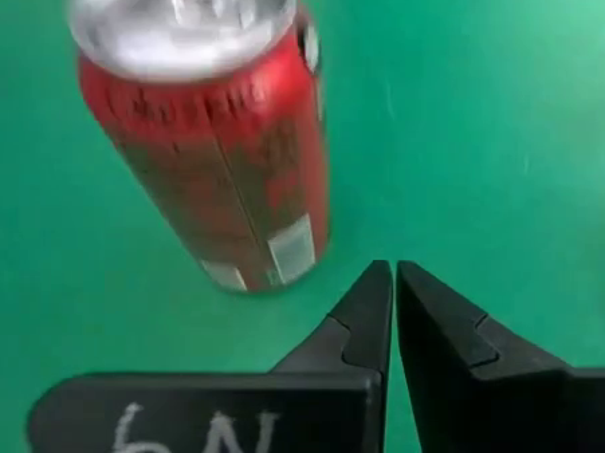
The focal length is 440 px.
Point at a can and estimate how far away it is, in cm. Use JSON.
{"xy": [196, 38], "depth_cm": 10.1}
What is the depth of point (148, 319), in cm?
18.8
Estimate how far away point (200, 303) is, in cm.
19.2
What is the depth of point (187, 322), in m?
0.19
